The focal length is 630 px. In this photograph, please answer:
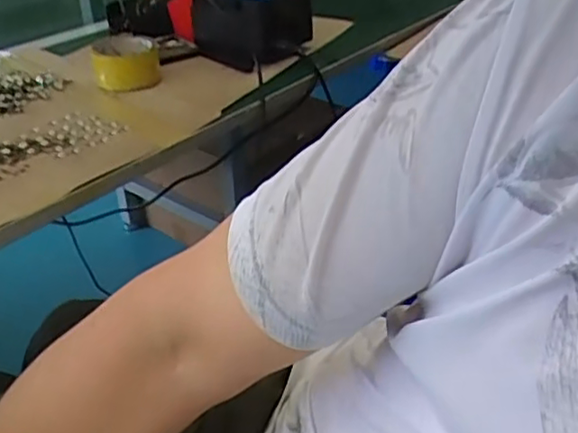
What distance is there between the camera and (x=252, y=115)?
83.4 centimetres

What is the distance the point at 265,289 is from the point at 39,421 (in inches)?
8.02

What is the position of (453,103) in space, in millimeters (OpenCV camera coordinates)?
(61, -42, 233)

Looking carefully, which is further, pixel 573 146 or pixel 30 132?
pixel 30 132

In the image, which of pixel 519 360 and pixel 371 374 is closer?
pixel 519 360

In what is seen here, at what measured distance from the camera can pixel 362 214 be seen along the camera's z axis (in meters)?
0.264

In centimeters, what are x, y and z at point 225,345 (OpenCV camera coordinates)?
(-3.5, 7.1, 34.5)

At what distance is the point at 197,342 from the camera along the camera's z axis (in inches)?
14.05

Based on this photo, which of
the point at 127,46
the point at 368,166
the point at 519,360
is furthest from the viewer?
the point at 127,46

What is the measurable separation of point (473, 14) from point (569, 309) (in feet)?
0.373

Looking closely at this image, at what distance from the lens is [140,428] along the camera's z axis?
0.402 meters

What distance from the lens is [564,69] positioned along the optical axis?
20.8cm

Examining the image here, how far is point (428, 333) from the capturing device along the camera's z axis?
0.272m

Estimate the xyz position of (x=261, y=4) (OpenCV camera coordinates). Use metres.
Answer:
(-0.037, -0.295, 0.871)

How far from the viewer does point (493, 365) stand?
9.36 inches

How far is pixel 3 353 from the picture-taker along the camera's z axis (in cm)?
133.3

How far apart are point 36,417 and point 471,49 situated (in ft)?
1.138

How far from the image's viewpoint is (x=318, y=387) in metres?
0.419

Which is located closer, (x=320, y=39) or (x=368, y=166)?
(x=368, y=166)

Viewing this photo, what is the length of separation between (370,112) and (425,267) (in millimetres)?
71

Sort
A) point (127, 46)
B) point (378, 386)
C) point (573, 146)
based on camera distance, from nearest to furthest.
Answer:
point (573, 146)
point (378, 386)
point (127, 46)

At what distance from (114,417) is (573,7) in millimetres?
342

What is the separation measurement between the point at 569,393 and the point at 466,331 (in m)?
0.042
